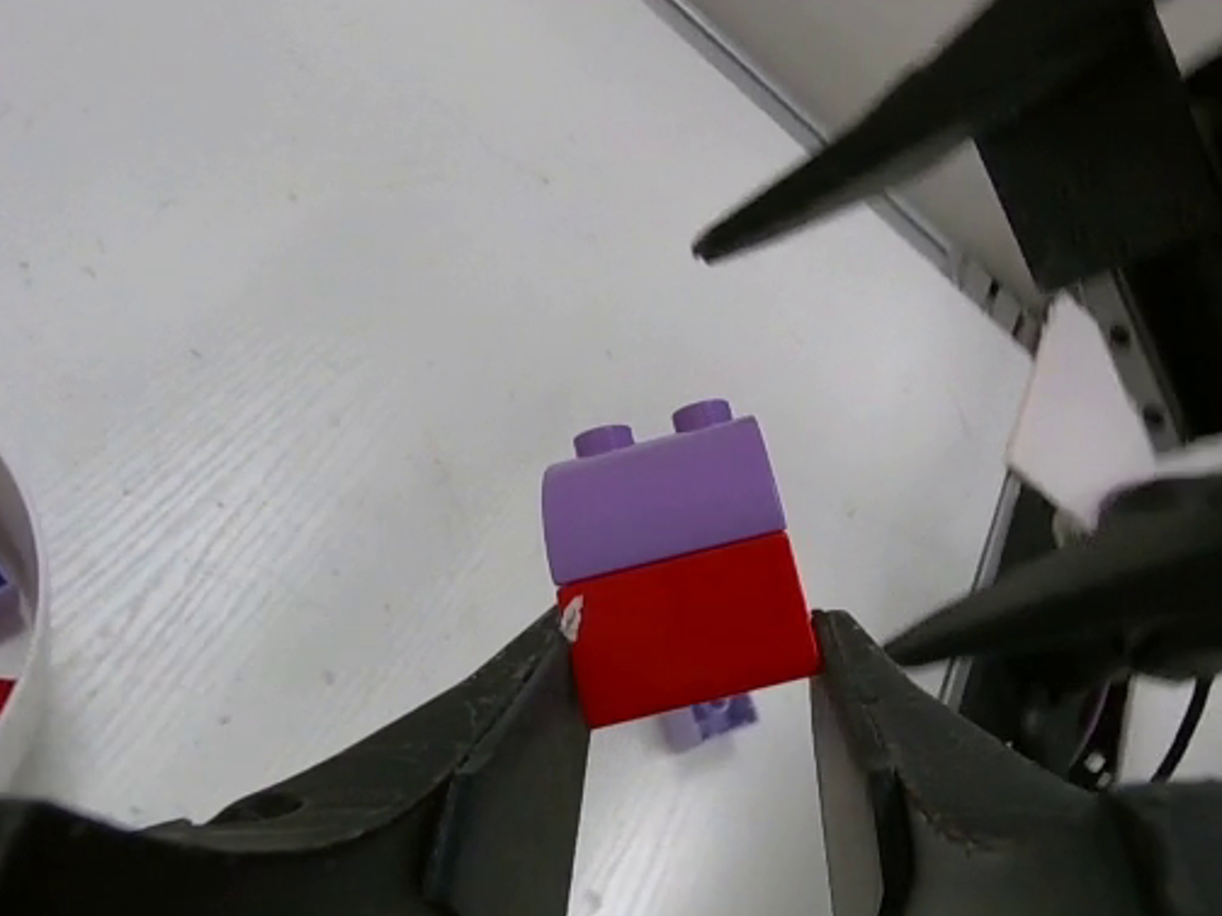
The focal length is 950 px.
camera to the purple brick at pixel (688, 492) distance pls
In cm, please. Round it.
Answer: ~13 cm
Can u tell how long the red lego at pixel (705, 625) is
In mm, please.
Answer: ~31 mm
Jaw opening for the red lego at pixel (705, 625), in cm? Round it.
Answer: ~2 cm
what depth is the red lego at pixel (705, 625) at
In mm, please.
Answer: ~124 mm
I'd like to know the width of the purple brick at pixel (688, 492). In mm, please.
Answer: ~16 mm
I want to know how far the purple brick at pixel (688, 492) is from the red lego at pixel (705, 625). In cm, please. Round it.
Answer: ~2 cm
